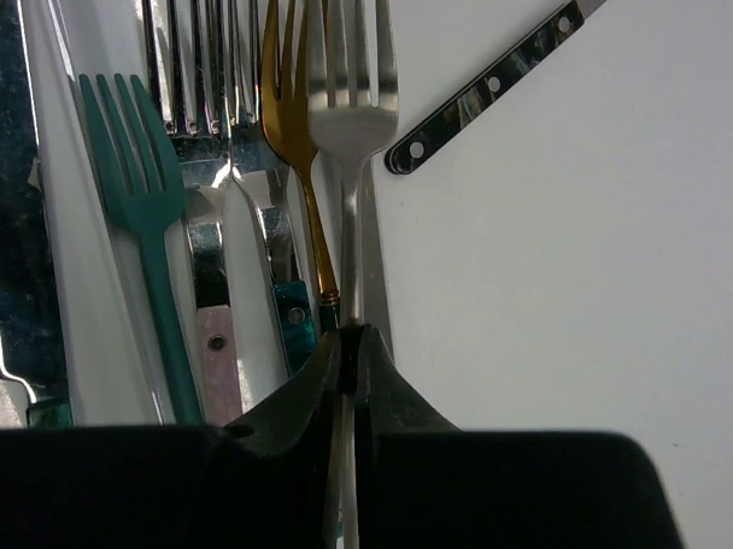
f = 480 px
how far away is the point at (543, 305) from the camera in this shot 9.6 inches
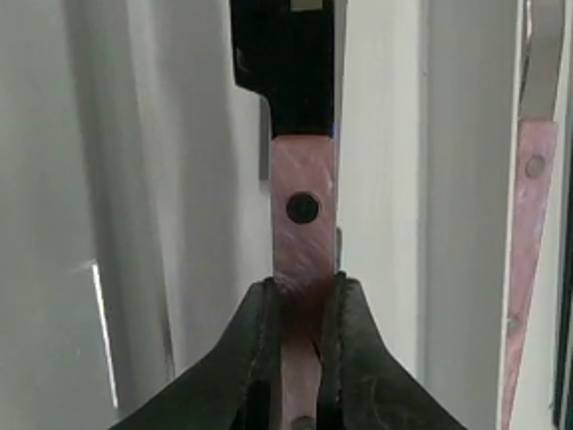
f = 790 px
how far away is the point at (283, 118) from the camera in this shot 4.8 inches
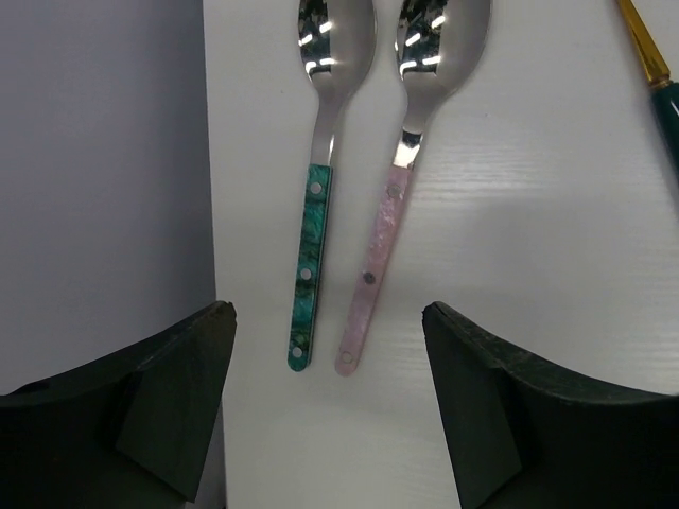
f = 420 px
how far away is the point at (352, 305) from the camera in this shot 8.8 inches
